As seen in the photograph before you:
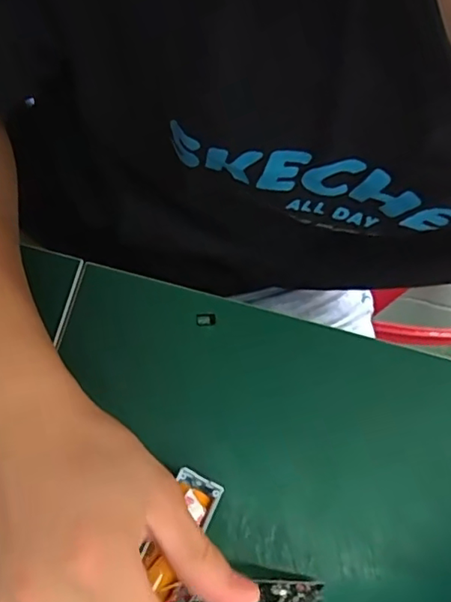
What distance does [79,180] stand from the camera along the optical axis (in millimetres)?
379

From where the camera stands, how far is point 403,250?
0.385m

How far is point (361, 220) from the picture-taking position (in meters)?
0.358

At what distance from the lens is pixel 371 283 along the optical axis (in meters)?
0.413

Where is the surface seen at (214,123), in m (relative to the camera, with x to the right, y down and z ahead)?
(-0.008, -0.088, 0.281)

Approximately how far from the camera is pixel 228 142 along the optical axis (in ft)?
0.949

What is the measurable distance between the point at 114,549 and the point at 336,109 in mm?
214

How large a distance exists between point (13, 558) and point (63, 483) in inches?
1.28

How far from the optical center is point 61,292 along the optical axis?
1.154 feet

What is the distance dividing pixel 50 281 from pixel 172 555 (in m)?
0.195

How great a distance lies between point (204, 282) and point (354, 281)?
0.118 m

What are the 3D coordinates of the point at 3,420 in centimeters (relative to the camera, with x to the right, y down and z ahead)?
(-9.7, 5.1, 22.8)

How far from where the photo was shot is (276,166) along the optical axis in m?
0.310

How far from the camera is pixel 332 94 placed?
0.874 ft

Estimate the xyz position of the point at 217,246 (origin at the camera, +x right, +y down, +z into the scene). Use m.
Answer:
(-0.011, -0.042, 0.435)

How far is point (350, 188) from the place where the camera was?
1.096ft
